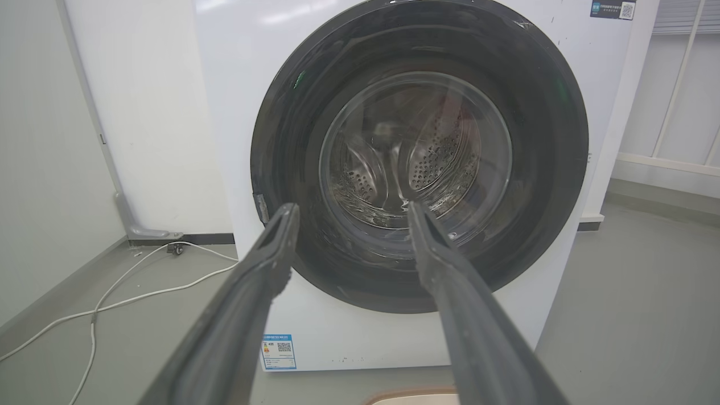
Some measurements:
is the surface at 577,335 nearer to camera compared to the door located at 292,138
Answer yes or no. no
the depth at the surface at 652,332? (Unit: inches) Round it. 28 inches
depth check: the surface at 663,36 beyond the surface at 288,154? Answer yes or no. yes
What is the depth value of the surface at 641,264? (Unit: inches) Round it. 38 inches
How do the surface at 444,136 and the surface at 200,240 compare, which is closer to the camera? the surface at 444,136
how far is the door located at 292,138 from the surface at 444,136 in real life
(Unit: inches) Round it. 10 inches
